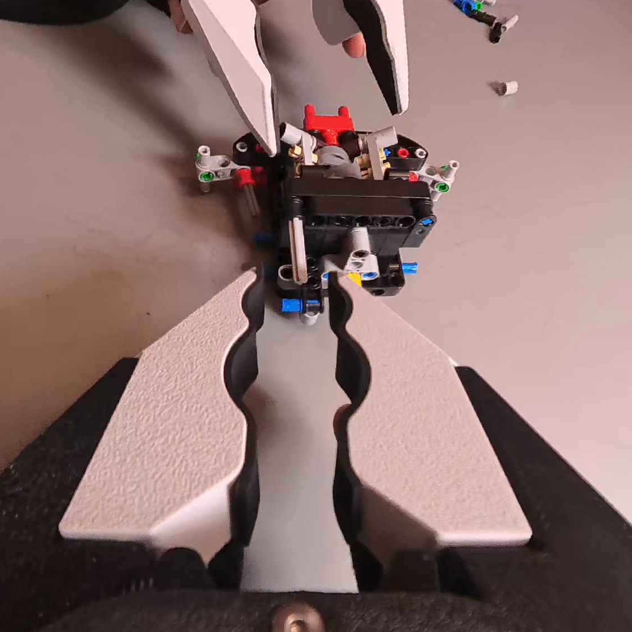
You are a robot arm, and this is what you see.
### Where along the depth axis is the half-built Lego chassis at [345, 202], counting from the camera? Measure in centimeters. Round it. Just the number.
16

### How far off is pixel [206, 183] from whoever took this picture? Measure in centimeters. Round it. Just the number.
20

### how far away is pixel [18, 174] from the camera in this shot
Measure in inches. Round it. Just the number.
8

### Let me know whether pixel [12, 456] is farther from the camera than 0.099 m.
Yes

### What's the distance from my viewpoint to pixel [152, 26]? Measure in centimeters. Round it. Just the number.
25

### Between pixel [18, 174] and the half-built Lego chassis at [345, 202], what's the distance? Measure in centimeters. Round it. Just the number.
15

